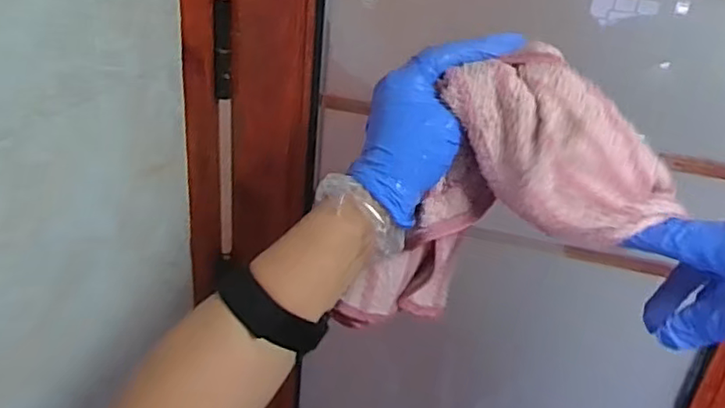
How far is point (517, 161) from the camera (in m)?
0.38
